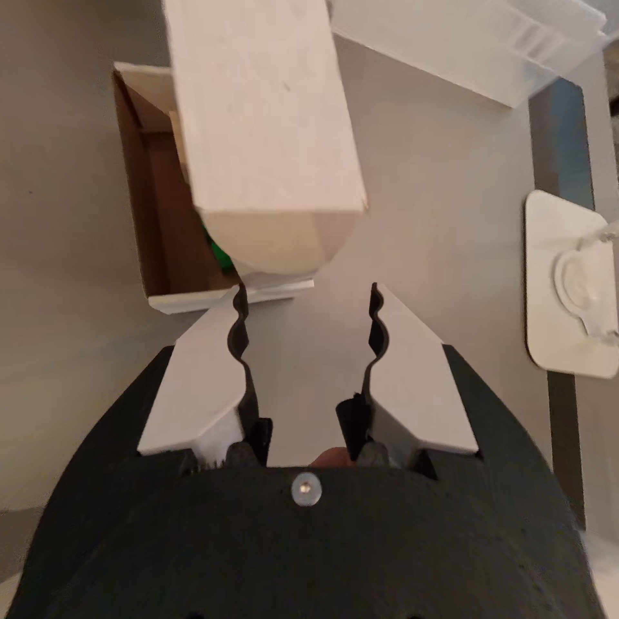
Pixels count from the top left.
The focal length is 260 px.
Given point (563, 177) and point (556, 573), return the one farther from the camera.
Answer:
I think point (563, 177).
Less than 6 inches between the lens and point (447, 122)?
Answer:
No.
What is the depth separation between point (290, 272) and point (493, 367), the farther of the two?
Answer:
by 6.9 inches
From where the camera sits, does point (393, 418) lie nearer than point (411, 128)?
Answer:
Yes.
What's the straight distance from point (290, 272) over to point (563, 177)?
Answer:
About 18.6 inches apart.
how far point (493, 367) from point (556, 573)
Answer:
Looks like 11.7 inches.
